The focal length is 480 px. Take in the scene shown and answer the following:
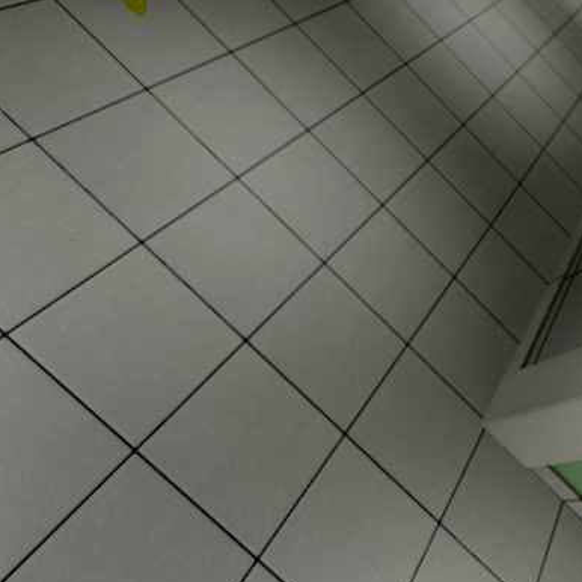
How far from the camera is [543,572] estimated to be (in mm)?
1812

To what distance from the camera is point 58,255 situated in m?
1.68

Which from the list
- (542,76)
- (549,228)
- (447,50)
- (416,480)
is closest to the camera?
(416,480)

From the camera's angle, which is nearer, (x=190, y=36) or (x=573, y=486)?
(x=573, y=486)

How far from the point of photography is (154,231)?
72.2 inches

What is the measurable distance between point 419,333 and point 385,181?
0.81m

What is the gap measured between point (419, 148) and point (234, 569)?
216 cm

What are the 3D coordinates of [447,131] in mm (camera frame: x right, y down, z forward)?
(927, -932, 2750)

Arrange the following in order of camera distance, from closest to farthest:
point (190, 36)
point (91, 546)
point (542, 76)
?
point (91, 546)
point (190, 36)
point (542, 76)

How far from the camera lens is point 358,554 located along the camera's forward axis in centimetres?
160

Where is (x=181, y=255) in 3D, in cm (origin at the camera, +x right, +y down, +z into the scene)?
(-38, -13, 183)

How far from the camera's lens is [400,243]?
2.25 meters

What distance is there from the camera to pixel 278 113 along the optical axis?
7.55 ft

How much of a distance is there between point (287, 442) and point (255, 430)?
0.12 meters

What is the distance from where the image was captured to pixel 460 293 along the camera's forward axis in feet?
7.44

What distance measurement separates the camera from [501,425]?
1.92 meters

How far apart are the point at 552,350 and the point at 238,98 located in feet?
5.91

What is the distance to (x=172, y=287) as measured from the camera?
1.77 metres

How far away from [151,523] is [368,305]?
1.12 m

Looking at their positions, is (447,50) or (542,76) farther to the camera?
(542,76)

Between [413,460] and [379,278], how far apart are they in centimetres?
78

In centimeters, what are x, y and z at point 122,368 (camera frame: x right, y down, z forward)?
(-51, 25, 160)

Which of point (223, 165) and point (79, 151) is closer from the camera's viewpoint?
point (79, 151)
